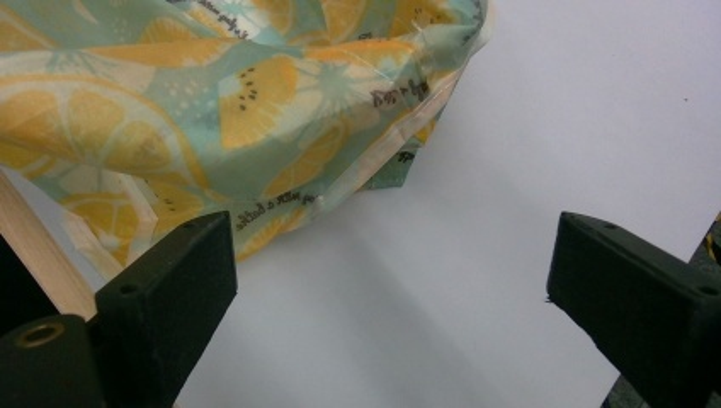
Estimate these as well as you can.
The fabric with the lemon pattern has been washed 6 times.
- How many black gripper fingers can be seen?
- Two
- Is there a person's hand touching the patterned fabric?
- No
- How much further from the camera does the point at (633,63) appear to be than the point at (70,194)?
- Roughly 10.5 cm.
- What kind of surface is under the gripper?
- A plain white, flat surface
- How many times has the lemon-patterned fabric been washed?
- The lemon-patterned fabric has been washed 6 times.
